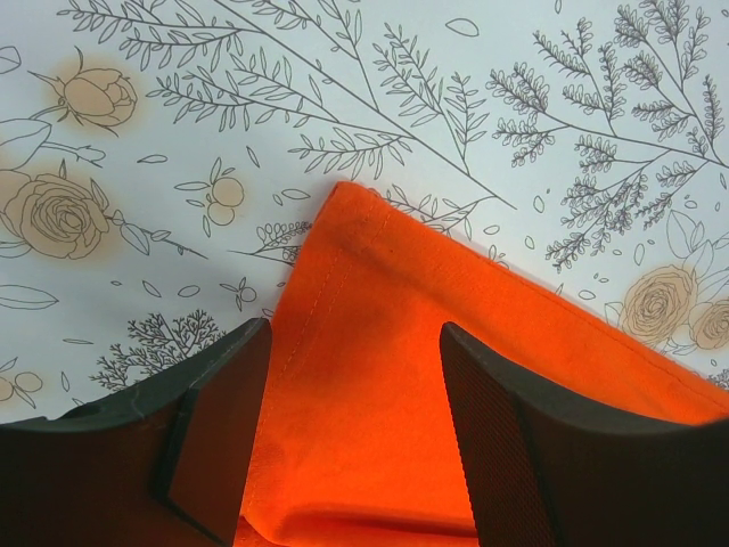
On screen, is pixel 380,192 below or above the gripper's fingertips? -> Above
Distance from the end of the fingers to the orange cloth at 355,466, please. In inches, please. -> About 3.1in
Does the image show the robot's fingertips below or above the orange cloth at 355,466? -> Above
